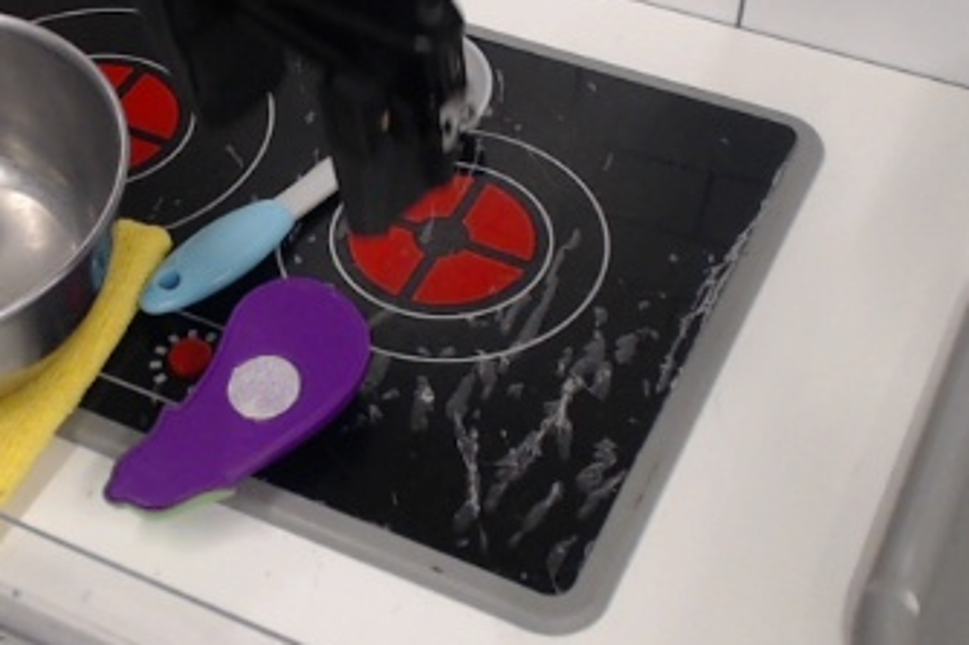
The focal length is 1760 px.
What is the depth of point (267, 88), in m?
0.419
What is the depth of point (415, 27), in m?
0.328
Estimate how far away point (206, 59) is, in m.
0.400
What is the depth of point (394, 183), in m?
0.375
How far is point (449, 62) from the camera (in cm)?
33.9
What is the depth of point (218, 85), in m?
0.407
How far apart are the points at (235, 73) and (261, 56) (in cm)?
0.8
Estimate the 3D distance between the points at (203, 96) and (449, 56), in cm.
7.6
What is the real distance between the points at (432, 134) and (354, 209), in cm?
3.5
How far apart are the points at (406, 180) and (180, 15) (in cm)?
6.2
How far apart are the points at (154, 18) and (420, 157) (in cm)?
6.8
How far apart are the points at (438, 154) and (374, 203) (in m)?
0.023
